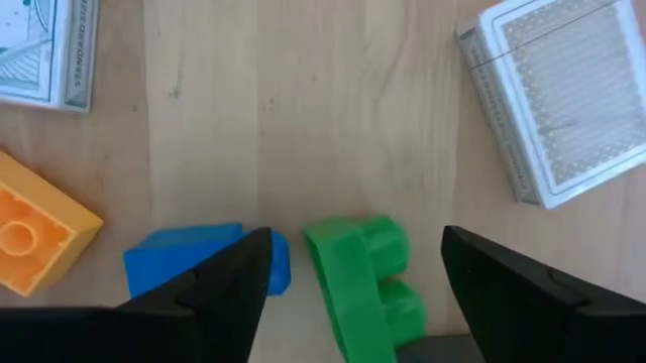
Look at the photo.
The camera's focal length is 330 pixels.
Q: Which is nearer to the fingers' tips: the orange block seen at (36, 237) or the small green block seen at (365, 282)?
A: small green block
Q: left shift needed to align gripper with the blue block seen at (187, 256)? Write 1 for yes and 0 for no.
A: 1
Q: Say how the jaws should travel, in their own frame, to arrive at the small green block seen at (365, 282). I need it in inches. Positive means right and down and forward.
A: [0.2, 1.0, 0.3]
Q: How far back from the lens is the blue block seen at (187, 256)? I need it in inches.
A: 4.6
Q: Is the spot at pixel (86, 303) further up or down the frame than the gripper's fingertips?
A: down
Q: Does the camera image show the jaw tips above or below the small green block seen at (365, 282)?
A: above
